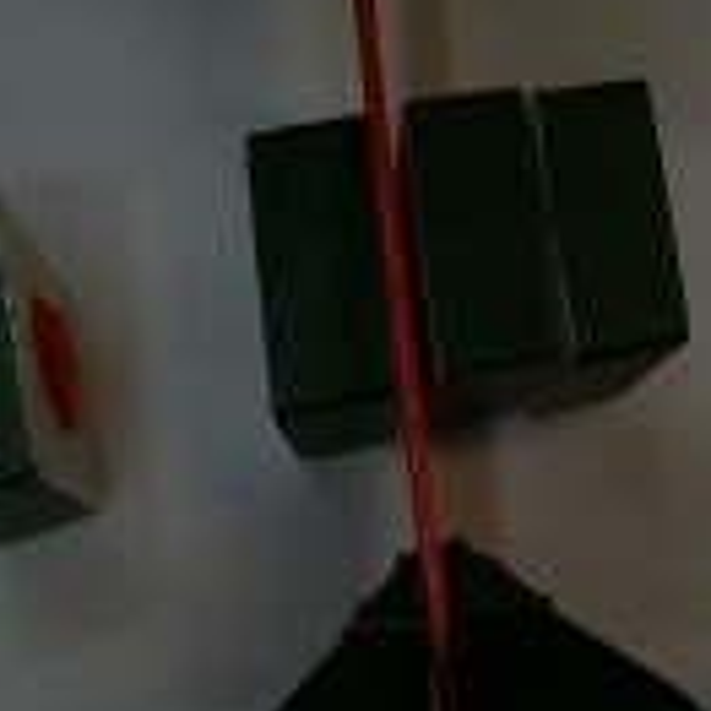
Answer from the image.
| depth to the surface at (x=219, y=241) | 0.168 meters |
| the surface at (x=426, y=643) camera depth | 0.110 meters |
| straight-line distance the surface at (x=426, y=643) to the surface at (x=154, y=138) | 0.099 meters |
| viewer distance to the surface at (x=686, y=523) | 0.159 meters |
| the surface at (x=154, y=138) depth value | 0.171 meters |
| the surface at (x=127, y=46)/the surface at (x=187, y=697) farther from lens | the surface at (x=127, y=46) |
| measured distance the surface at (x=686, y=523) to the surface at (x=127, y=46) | 0.131 meters |
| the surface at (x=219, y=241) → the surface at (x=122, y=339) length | 0.023 meters |
